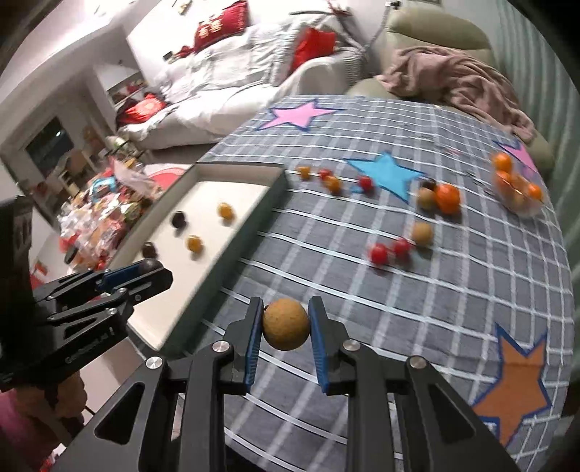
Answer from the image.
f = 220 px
* **measured depth of the point at (x=159, y=87):** 197.3 centimeters
* **measured depth of the checked cloth at (x=452, y=291):** 17.7 centimeters
* **measured depth of the tan fruit at (x=286, y=323):** 10.0 centimeters
* **measured depth of the point at (x=244, y=223):** 25.4 centimeters
* **measured depth of the point at (x=252, y=426):** 15.1 centimeters
* **measured depth of the point at (x=128, y=218):** 61.2 centimeters
